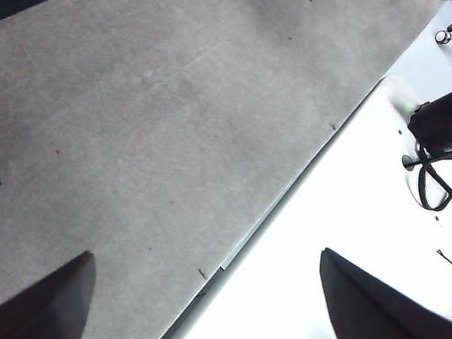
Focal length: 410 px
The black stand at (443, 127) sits 41.8cm from the gripper's fingertips.
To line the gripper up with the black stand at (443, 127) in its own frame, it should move 25.5cm to the right and 4.9cm down.
